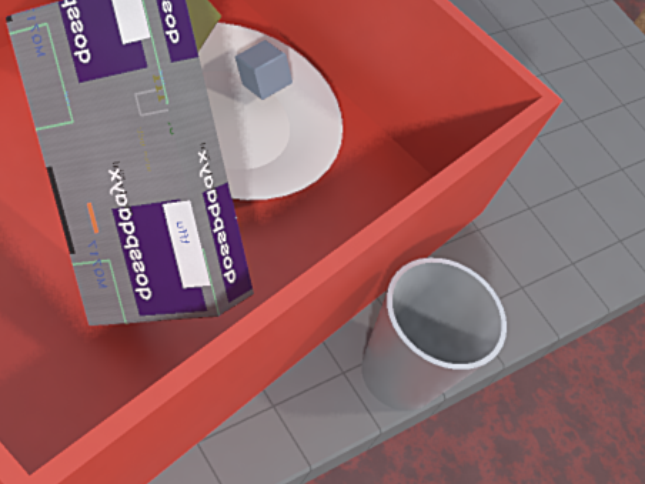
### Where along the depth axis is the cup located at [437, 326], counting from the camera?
The depth is 0.608 m.

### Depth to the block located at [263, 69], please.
It's about 0.669 m away.

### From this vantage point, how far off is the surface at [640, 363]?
The camera is 1.917 m from the surface at [640, 363].

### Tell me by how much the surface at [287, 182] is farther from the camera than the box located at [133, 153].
Close to 0.141 m.

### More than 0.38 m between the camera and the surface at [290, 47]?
yes

